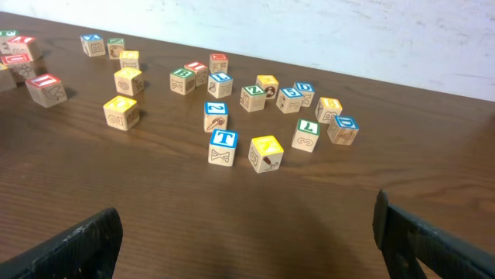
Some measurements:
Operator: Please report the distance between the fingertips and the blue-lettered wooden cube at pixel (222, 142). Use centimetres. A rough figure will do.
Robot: Around 19 cm to the blue-lettered wooden cube at pixel (222, 142).
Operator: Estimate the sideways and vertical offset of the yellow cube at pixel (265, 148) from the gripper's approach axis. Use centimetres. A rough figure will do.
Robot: To line the gripper up with the yellow cube at pixel (265, 148) in its own frame, it should move 2 cm right and 6 cm down.
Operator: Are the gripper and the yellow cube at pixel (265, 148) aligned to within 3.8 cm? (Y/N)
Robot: N.
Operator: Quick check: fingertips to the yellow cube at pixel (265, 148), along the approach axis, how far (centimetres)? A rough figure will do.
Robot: About 18 cm.
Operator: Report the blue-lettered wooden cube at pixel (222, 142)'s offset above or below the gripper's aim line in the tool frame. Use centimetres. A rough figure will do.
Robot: The gripper's vertical error to the blue-lettered wooden cube at pixel (222, 142), expressed in its own frame, is 5 cm down.
